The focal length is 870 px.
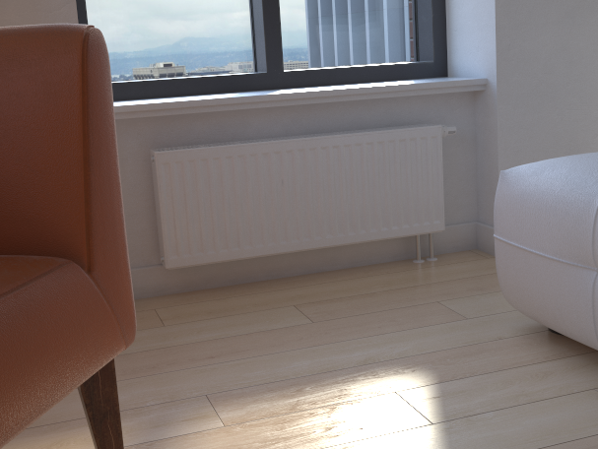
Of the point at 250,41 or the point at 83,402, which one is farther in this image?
the point at 250,41

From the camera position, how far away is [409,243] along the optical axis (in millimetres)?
2985

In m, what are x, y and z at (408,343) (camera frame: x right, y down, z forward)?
(0.27, 0.30, 2.17)

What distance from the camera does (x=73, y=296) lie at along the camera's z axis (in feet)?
4.22

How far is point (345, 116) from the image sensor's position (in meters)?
2.85

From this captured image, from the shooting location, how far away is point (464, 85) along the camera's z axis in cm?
286

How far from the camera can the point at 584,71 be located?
2930mm

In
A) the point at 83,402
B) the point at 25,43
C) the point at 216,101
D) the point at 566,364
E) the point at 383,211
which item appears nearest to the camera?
the point at 25,43

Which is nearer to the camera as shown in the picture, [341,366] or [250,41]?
[341,366]

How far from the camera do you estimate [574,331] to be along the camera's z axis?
1.96m

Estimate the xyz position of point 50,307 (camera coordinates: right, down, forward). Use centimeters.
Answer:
(-34, 11, 122)

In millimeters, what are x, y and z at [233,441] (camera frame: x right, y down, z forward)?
(-125, 419, 1698)

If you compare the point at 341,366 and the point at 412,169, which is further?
the point at 412,169

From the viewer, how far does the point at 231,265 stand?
2.80 metres

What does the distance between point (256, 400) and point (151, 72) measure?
1438 mm

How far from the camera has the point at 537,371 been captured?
1931mm

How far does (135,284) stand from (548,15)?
1.60 metres

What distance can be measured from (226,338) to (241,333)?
0.16 feet

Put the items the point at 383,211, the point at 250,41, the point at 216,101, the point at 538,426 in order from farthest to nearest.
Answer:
the point at 250,41
the point at 383,211
the point at 216,101
the point at 538,426

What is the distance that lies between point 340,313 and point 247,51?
3.52 feet

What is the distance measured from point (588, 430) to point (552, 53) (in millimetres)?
1603

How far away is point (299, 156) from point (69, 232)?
143 centimetres

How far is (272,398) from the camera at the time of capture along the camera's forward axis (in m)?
1.89
